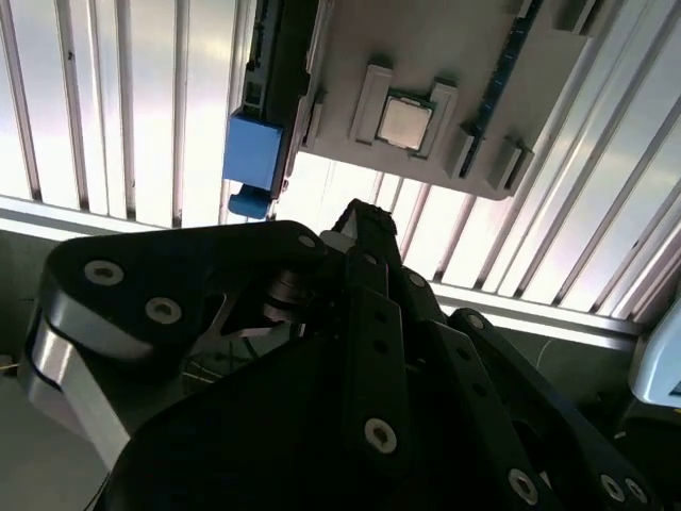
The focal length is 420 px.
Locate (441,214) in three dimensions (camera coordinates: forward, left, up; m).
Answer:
(0.358, -0.087, 0.033)

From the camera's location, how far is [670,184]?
0.338 m

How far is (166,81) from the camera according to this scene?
12.10 inches

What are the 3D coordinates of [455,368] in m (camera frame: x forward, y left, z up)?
(0.087, -0.024, -0.024)

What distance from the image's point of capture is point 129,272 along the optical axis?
0.248 feet

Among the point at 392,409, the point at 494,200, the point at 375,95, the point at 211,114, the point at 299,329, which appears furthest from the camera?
the point at 494,200

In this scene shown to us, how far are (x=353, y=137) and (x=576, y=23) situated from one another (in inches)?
6.06

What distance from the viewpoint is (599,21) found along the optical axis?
257 mm

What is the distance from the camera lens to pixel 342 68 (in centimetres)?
28.9

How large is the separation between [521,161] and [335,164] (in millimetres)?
139

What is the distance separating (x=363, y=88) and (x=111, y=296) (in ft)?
0.839

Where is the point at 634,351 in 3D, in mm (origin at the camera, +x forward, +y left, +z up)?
(410, -291, -97)

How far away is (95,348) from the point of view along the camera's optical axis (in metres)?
0.068

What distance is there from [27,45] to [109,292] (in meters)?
0.330

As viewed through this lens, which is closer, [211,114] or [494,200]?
[211,114]

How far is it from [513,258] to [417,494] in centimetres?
34.8

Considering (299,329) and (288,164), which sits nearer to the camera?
(299,329)

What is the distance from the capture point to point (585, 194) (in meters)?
0.344

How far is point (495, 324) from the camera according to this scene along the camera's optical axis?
16.42 inches

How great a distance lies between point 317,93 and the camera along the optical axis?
28.9 centimetres

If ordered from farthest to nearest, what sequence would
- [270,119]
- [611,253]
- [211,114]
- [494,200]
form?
[611,253] → [494,200] → [211,114] → [270,119]

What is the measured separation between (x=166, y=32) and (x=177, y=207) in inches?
5.41

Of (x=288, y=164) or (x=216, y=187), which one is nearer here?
(x=288, y=164)
